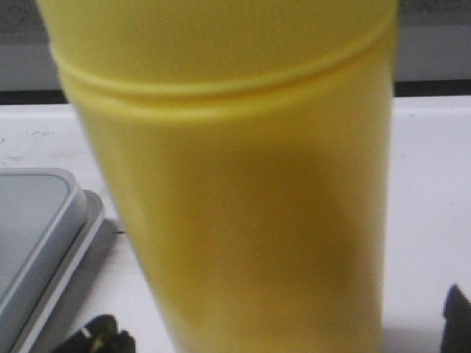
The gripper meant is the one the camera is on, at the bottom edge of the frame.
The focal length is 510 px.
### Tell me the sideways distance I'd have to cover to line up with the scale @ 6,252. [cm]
About 11.2 centimeters left, I think.

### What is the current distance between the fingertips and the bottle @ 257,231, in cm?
I estimate 3.5 centimeters.

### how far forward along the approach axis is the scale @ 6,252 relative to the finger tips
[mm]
94 millimeters along the approach axis.

